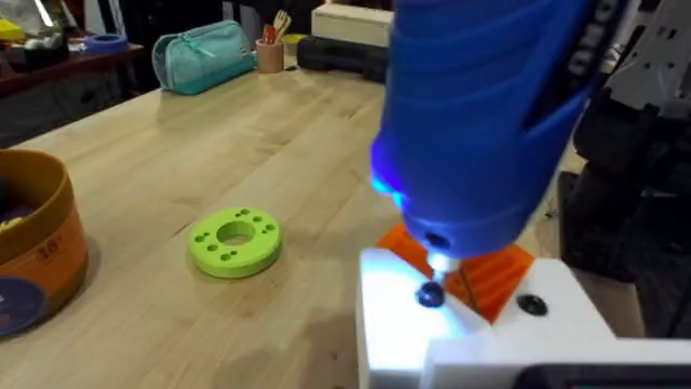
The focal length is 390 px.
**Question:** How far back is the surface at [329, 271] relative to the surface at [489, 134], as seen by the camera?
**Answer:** 29.6 centimetres.

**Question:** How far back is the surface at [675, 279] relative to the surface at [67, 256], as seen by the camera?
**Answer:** 125.1 centimetres.

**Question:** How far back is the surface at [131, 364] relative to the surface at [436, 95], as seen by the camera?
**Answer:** 20.3 centimetres.

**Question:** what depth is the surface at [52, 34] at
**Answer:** 114.7 centimetres.

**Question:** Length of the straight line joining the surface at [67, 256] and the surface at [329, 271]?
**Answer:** 22.2 centimetres.

